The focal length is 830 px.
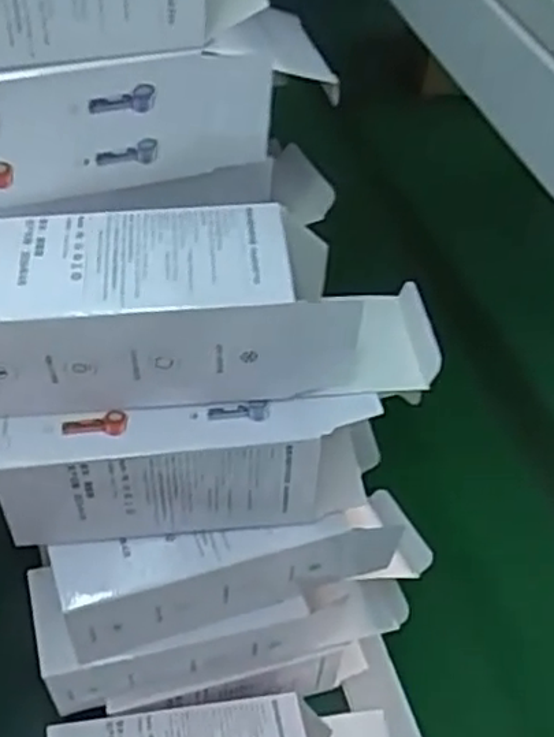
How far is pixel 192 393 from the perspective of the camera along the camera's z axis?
1.340ft

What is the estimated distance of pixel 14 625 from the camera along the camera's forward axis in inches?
28.22

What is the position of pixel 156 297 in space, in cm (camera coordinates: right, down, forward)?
(-5.4, -3.1, 36.8)

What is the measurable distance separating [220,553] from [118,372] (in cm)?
12.4

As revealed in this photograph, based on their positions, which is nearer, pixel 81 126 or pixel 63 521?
pixel 81 126

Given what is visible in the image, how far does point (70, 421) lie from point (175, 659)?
180 mm

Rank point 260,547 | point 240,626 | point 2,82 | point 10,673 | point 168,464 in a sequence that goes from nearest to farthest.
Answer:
point 2,82
point 168,464
point 260,547
point 240,626
point 10,673

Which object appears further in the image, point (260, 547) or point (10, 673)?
point (10, 673)

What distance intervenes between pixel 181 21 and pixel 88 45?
0.134ft

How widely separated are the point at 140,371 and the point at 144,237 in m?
0.064

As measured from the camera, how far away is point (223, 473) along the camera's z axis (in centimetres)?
41.8

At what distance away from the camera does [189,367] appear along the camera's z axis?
39.3 cm

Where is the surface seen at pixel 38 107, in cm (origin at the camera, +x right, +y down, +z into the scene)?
(-10.6, -11.6, 36.4)

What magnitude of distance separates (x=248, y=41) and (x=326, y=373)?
15.6cm

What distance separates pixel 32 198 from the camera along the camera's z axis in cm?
40.1

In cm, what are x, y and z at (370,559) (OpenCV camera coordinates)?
(5.4, 11.4, 50.3)

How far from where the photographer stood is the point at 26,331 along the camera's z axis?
0.363 m

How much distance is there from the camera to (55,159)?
0.388 m

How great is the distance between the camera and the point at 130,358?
1.264ft

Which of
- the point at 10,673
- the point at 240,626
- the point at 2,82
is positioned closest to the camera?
the point at 2,82

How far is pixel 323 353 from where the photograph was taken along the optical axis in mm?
400

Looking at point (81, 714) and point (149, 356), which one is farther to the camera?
point (81, 714)

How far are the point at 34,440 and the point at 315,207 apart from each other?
0.227 m
